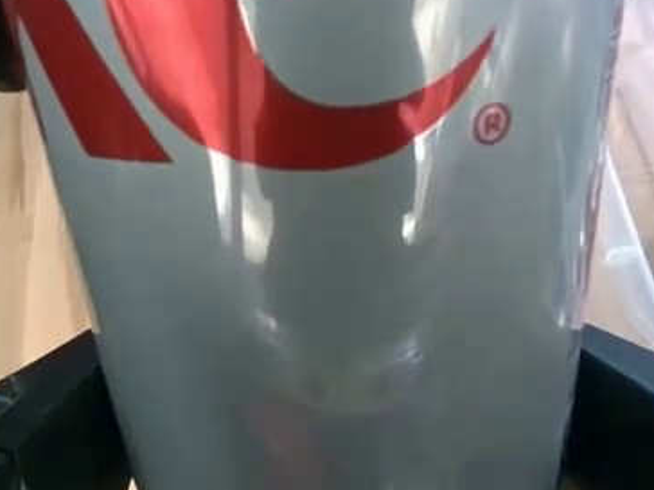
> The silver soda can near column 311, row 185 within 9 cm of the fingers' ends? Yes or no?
yes
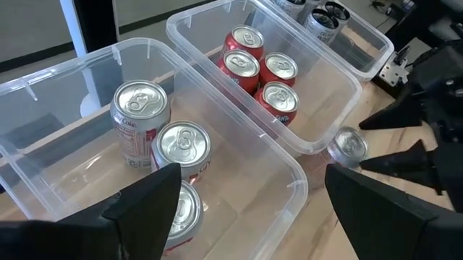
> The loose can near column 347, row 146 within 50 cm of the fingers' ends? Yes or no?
yes
